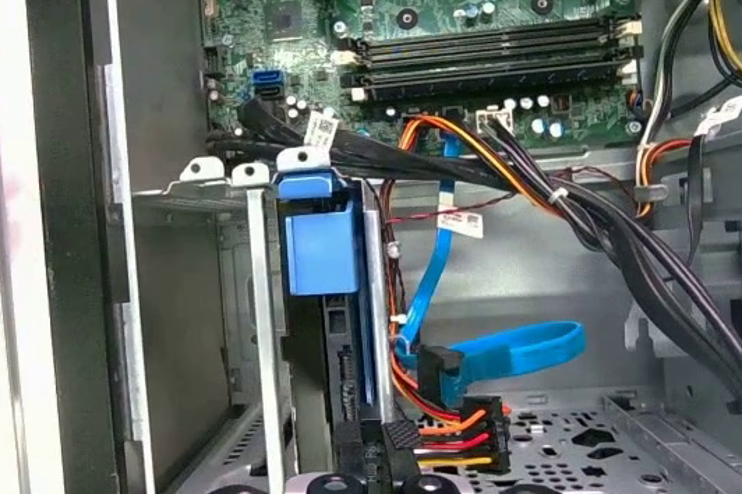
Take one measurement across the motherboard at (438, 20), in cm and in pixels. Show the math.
True span ≈ 24.3 cm
Edges: (204, 20), (639, 20)
Span in the image = 639 − 204 = 435 px
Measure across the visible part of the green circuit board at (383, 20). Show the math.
True span ≈ 21.4 cm
Edges: (204, 20), (579, 20)
Span in the image = 579 − 204 = 375 px
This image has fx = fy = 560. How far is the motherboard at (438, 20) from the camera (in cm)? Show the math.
Distance from the camera = focal length × true span ÷ span in the image = 560 × 24.3 ÷ 435 = 31.3 cm
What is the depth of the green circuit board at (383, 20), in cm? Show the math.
Distance from the camera = focal length × true span ÷ span in the image = 560 × 21.4 ÷ 375 = 32.0 cm
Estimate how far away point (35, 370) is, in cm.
36.5
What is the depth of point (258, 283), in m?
0.19
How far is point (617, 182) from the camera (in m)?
0.31
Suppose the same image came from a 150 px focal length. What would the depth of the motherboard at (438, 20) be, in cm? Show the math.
Distance from the camera = focal length × true span ÷ span in the image = 150 × 24.3 ÷ 435 = 8.4 cm
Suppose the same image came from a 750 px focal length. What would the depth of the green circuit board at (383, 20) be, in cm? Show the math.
Distance from the camera = focal length × true span ÷ span in the image = 750 × 21.4 ÷ 375 = 42.8 cm
